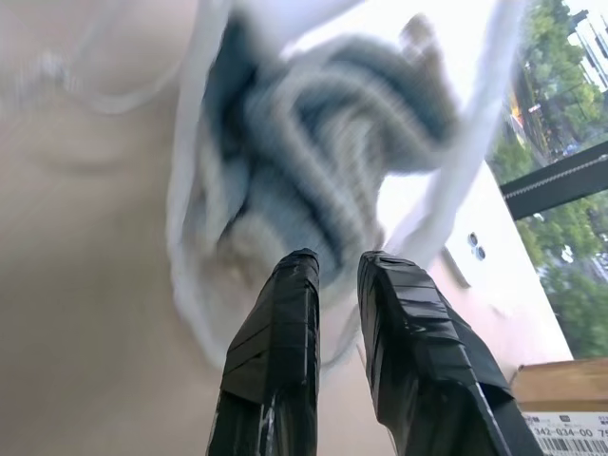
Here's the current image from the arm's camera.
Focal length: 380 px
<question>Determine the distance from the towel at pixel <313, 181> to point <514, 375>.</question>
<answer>29.2 cm</answer>
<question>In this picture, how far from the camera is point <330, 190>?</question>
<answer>12.6 cm</answer>
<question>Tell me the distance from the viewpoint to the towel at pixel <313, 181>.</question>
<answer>12.5 cm</answer>
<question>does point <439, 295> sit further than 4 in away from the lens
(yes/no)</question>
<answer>no</answer>
